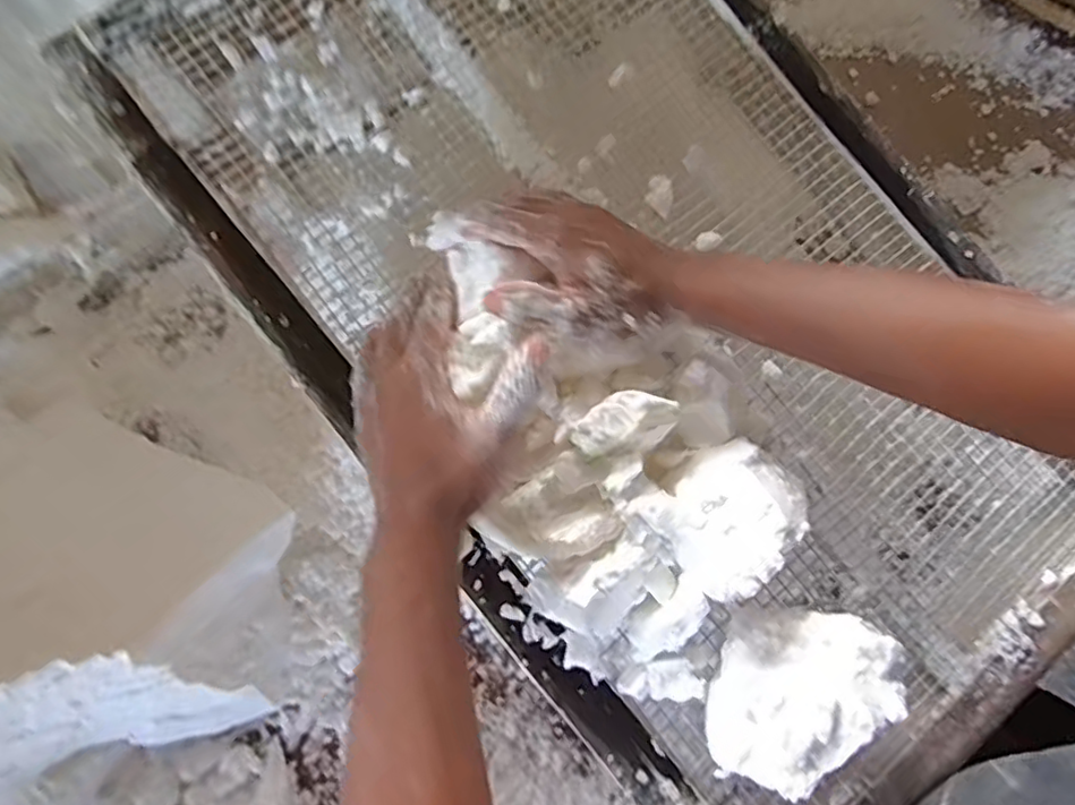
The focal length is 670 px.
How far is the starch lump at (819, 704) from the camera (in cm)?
39.5
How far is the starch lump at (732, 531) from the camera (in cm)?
40.1
